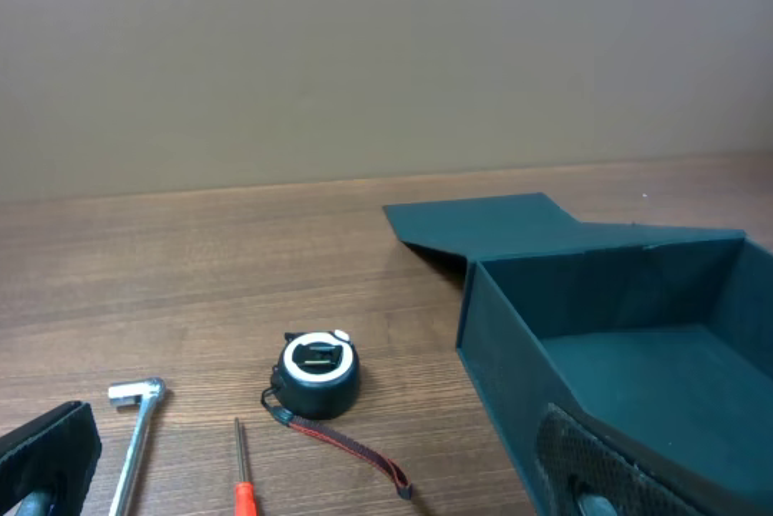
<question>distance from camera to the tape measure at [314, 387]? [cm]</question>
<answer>The camera is 28.2 cm from the tape measure at [314, 387].</answer>
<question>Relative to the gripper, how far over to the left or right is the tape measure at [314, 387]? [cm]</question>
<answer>Best guess: 0.4 cm left.</answer>
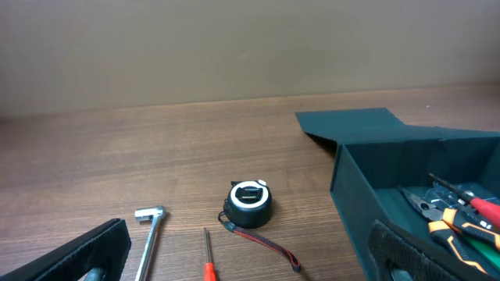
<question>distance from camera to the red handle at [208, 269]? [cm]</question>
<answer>The camera is 24.4 cm from the red handle at [208, 269].</answer>
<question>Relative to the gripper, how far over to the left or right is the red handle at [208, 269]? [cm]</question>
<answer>Best guess: 4.0 cm left.</answer>
